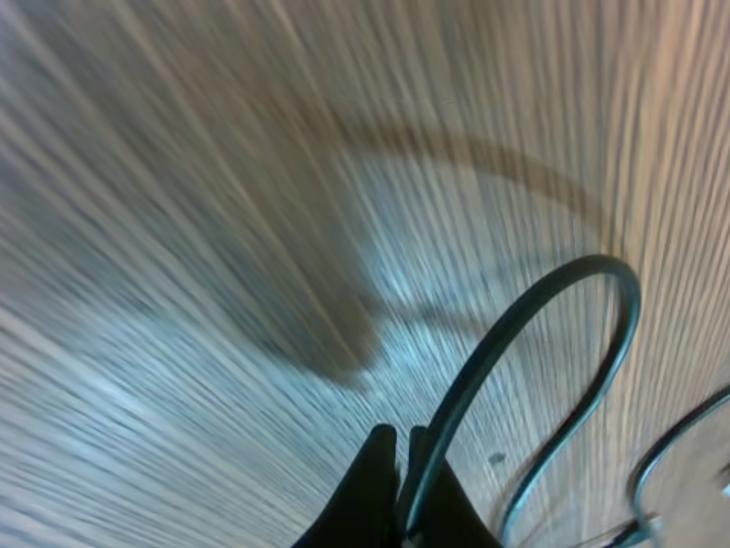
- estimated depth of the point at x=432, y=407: 12 cm.
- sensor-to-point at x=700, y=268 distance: 11 cm.
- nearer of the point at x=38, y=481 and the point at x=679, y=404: The point at x=38, y=481.
